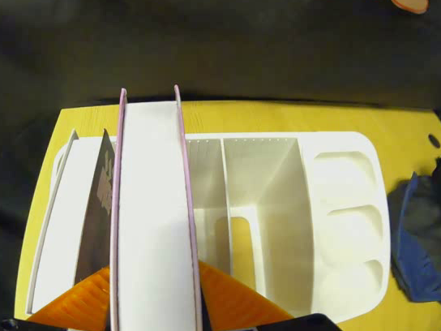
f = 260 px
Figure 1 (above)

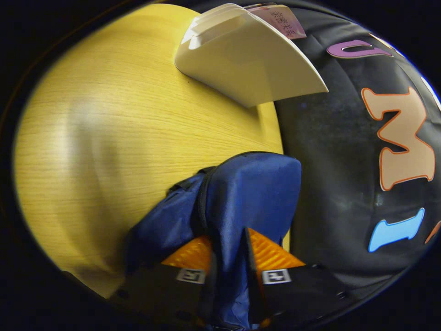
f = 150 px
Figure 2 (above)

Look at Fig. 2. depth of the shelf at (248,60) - 140 mm
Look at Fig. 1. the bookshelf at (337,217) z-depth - 264 mm
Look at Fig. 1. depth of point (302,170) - 277 mm
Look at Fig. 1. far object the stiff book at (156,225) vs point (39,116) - point (39,116)
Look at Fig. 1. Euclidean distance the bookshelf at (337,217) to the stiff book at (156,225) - 219 mm
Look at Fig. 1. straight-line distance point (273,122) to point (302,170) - 276 mm
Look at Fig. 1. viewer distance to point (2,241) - 440 mm
